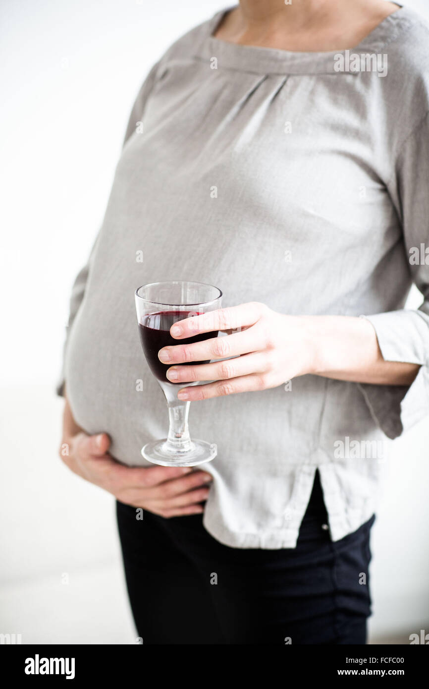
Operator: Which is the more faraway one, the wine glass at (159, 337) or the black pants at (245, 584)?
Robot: the black pants
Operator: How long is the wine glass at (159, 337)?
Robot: about 17.0 cm
